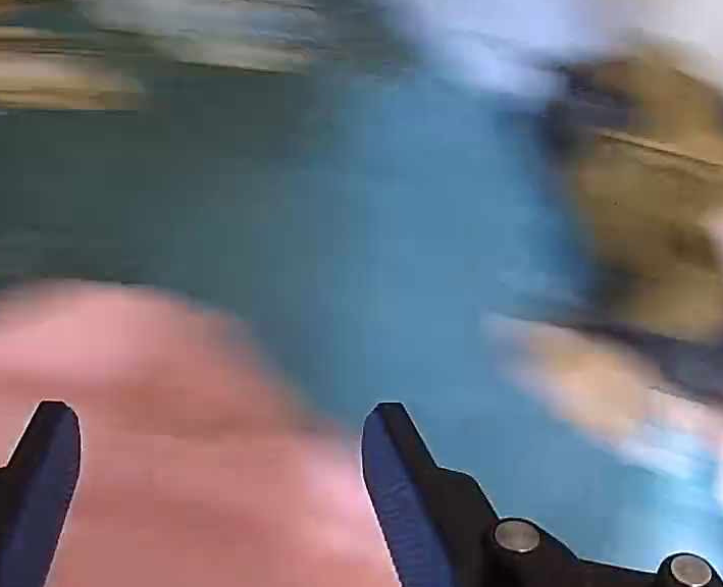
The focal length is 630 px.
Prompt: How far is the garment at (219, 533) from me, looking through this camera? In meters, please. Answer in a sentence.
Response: The picture puts the garment at (219, 533) at a depth of 0.218 m.

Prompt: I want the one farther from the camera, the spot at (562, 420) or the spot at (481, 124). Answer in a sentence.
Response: Of the spot at (562, 420) and the spot at (481, 124), the one farther from the camera is the spot at (481, 124).

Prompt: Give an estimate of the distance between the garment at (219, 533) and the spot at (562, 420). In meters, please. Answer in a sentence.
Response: The actual distance between the garment at (219, 533) and the spot at (562, 420) is close to 0.256 m.

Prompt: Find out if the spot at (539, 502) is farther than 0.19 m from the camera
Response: yes

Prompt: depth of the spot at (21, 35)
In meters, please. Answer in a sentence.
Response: The camera depth at the spot at (21, 35) is 0.355 m.

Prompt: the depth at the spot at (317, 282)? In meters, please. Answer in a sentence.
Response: From where the picture was taken, the spot at (317, 282) is about 0.353 m away.

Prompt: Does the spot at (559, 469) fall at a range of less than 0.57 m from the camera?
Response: yes

